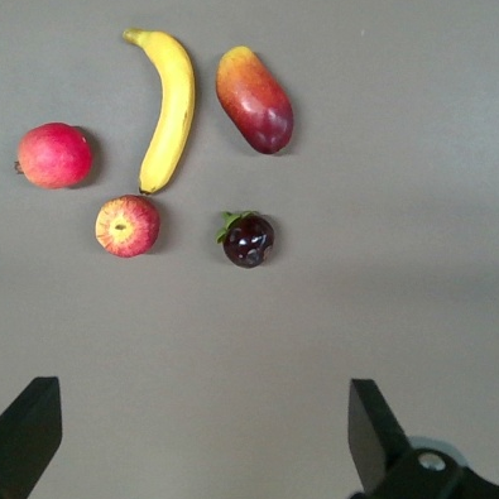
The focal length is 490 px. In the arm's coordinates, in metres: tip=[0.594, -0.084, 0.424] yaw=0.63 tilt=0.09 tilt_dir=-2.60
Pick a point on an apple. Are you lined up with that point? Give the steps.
Apple: pixel (128, 220)
Going straight down, the gripper lands at: (257, 247)
Gap right in the image ≈ -0.141 m
Gap up in the image ≈ 0.032 m
Image right, in the arm's axes = (cos(yaw), sin(yaw)) = (cos(0.63), sin(0.63)) = (0.808, 0.589)
Image up, in the arm's axes = (-sin(yaw), cos(yaw)) = (-0.589, 0.808)
Move = gap right × image right + gap up × image up = -0.141 × (0.808, 0.589) + 0.032 × (-0.589, 0.808) = (-0.133, -0.057) m
Target = tip + move = (0.594, -0.084) + (-0.133, -0.057) = (0.461, -0.141) m
Distance to move = √((-0.133)² + (-0.057)²) = 0.145 m
Lined up (within 0.02 m)? 0.145 ≥ 0.02, so no
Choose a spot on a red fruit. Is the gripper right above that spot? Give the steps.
Red fruit: pixel (56, 157)
Going straight down, the gripper lands at: (257, 247)
Gap right in the image ≈ -0.217 m
Gap up in the image ≈ 0.103 m
Image right, in the arm's axes = (cos(yaw), sin(yaw)) = (cos(0.63), sin(0.63)) = (0.808, 0.589)
Image up, in the arm's axes = (-sin(yaw), cos(yaw)) = (-0.589, 0.808)
Move = gap right × image right + gap up × image up = -0.217 × (0.808, 0.589) + 0.103 × (-0.589, 0.808) = (-0.236, -0.045) m
Target = tip + move = (0.594, -0.084) + (-0.236, -0.045) = (0.358, -0.129) m
Distance to move = √((-0.236)² + (-0.045)²) = 0.240 m
Lined up (within 0.02 m)? 0.240 ≥ 0.02, so no
